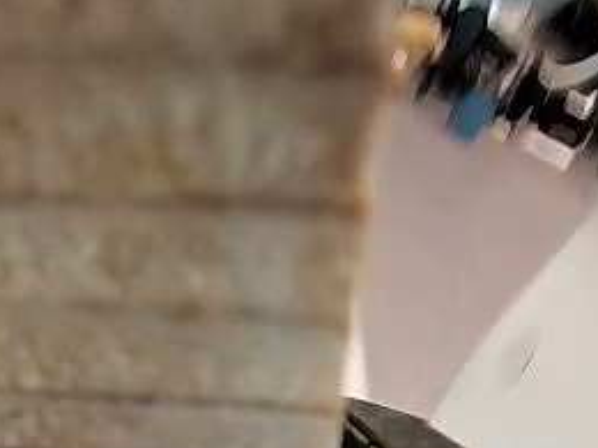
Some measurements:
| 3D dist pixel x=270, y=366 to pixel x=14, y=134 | 2.5 cm. |
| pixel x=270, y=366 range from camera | 5.3 cm. |
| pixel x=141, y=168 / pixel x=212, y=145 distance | 0.5 cm. |
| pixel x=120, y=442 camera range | 5.4 cm. |
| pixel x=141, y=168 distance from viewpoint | 4.8 cm. |
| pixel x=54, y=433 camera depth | 5.4 cm. |
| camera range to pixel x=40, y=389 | 5.2 cm. |
